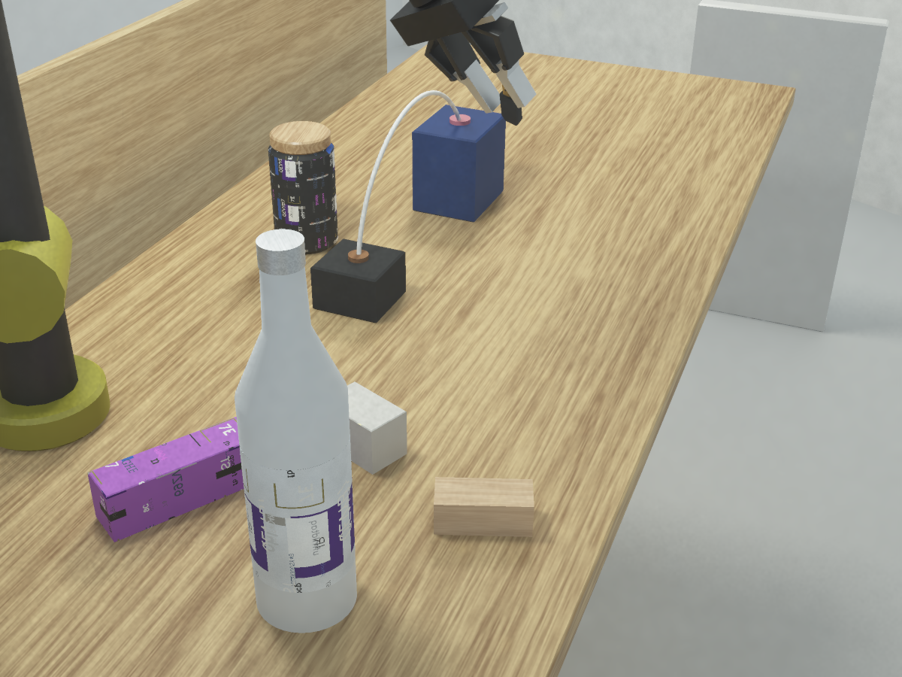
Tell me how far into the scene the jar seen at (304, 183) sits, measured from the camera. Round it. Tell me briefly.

About 130 cm.

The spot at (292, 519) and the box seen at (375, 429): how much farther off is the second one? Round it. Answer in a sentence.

It's 19 cm deeper.

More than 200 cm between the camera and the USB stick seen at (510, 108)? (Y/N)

N

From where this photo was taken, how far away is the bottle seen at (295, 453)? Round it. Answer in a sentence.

I'd estimate 76 cm.

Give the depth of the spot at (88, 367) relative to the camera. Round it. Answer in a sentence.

It's 108 cm away.

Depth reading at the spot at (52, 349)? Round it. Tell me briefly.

Looks like 101 cm.

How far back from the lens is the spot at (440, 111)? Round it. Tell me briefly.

Looks like 145 cm.

